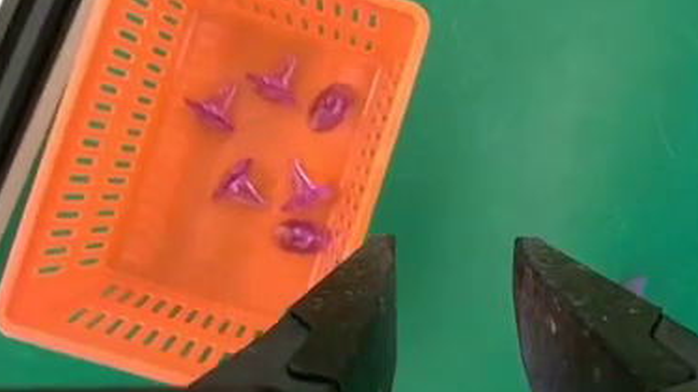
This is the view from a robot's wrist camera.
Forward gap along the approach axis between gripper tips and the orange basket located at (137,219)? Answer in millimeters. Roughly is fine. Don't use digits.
one hundred thirty-six millimetres
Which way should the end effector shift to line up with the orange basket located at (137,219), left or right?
left
